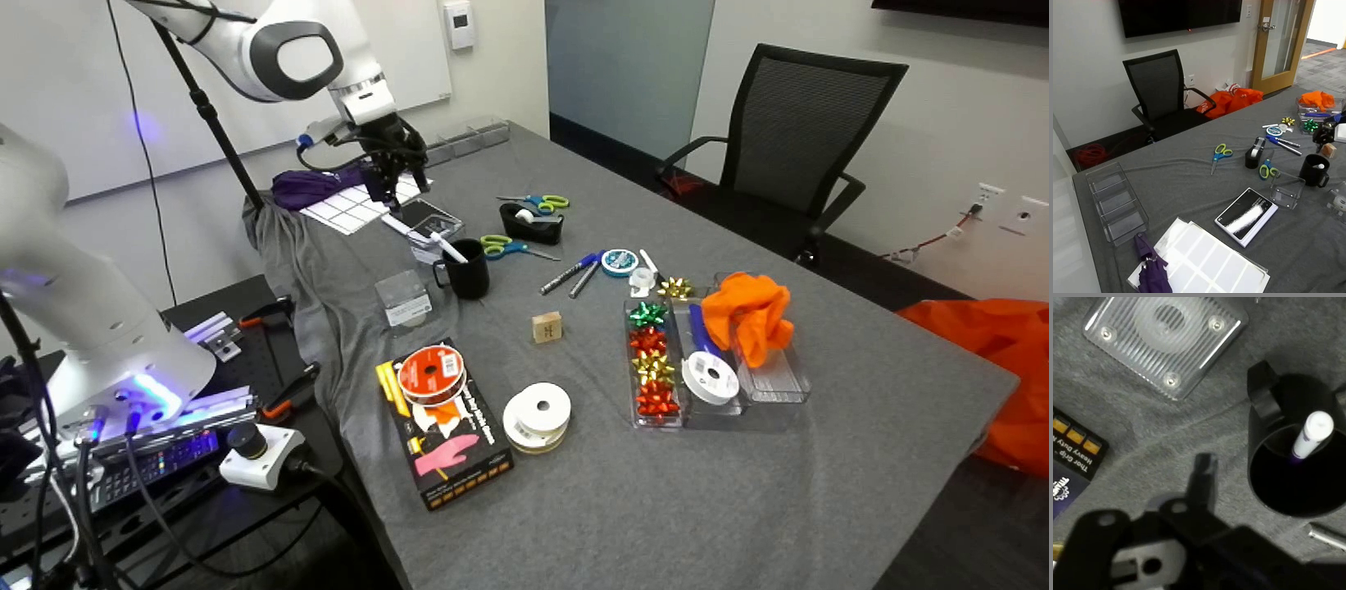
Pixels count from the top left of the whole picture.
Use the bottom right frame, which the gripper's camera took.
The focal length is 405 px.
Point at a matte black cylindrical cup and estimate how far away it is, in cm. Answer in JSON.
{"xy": [1308, 394], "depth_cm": 33.4}
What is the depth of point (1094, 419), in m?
0.390
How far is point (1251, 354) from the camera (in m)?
0.358
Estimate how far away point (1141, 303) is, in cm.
25.8
